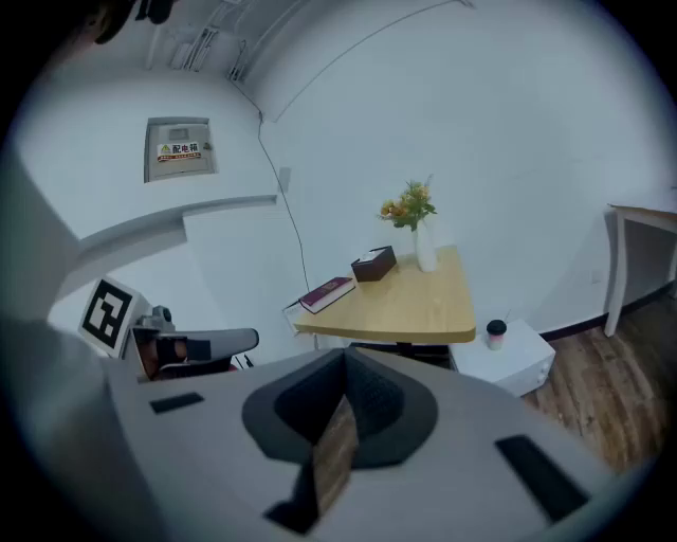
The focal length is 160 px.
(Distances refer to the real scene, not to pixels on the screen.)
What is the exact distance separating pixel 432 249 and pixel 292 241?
99.9cm

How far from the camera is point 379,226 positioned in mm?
879

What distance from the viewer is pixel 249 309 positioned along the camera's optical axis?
880 millimetres

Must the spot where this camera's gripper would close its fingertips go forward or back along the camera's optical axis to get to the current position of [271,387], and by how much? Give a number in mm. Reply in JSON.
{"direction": "back", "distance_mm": 54}

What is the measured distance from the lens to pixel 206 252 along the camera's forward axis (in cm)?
74.1

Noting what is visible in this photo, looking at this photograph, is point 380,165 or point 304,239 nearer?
point 380,165

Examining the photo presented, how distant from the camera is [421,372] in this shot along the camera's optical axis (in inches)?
2.62

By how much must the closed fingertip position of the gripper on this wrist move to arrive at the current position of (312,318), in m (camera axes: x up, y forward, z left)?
(-0.131, 0.478, 0.103)

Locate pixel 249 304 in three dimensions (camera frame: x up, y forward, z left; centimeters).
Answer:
(-21.3, 88.5, 56.6)

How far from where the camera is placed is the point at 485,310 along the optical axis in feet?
2.259

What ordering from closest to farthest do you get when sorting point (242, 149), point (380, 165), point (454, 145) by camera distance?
point (454, 145), point (380, 165), point (242, 149)

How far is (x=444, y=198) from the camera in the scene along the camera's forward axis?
0.635m

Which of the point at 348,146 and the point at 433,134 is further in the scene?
the point at 348,146

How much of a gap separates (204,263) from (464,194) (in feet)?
4.462

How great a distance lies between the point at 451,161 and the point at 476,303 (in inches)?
28.68

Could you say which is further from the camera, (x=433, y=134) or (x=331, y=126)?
(x=331, y=126)

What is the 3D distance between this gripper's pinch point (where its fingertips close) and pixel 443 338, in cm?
30.3

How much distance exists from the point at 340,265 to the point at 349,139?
2.645ft

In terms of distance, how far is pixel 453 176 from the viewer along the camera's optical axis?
57.4 centimetres

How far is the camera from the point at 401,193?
29.13 inches

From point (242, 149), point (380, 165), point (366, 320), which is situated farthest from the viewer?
point (242, 149)

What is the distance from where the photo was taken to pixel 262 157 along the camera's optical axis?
3.388ft

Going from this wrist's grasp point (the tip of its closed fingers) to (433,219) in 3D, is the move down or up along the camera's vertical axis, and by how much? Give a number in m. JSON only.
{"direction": "up", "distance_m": 0.299}

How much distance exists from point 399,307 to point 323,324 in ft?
0.827

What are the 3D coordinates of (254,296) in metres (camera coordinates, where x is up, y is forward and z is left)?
(-0.172, 0.920, 0.547)

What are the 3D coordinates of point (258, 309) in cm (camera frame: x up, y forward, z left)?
(-25.3, 92.3, 52.3)

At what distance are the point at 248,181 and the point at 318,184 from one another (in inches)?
19.93
